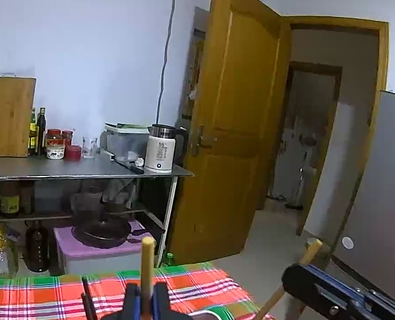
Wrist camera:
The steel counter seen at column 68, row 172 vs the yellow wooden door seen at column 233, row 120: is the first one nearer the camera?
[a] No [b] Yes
b
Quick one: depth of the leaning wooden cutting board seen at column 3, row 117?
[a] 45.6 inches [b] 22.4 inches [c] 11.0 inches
a
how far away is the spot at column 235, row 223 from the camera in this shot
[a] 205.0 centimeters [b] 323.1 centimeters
a
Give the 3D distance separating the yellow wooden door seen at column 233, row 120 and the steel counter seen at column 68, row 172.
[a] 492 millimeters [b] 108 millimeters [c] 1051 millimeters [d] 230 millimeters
c
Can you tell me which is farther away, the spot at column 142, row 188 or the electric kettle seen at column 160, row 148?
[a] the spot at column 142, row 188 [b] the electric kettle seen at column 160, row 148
a
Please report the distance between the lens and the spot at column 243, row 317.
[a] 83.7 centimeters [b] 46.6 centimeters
b
